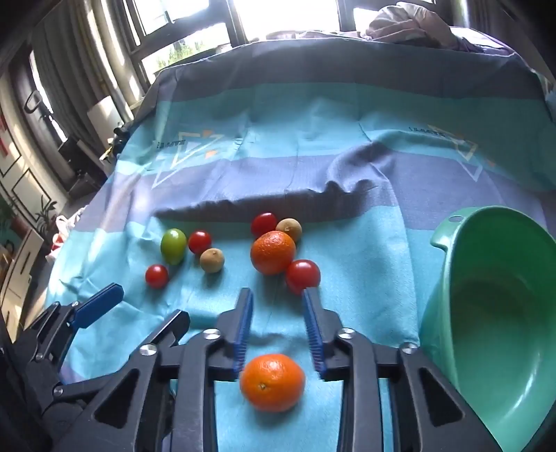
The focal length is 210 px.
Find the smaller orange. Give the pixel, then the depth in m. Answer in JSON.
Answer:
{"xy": [272, 381], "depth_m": 0.110}

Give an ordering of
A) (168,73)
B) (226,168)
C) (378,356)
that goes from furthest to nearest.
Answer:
1. (168,73)
2. (226,168)
3. (378,356)

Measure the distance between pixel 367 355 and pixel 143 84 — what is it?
5.131ft

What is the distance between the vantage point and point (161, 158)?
43.4 centimetres

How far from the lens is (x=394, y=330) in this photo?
0.125 metres

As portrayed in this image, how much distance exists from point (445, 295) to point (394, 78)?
20.46 inches

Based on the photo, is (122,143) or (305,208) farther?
(122,143)

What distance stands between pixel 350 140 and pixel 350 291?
0.271m

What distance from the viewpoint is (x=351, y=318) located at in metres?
0.161

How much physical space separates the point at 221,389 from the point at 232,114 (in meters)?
0.515

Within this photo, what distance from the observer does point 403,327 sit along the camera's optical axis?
0.120 m

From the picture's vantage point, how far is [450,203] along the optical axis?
0.692 feet

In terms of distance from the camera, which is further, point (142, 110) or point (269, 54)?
point (142, 110)

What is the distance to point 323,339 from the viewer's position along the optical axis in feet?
0.255

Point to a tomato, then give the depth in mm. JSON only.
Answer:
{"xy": [303, 276], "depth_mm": 174}

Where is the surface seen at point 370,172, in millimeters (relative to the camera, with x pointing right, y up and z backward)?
(118, 84, -243)

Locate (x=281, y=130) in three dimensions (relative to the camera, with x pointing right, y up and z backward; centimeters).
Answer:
(0.9, 21.3, -38.6)

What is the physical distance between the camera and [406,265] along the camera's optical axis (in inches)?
5.77

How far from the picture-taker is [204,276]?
0.721 ft

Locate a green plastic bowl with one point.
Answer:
[493,312]
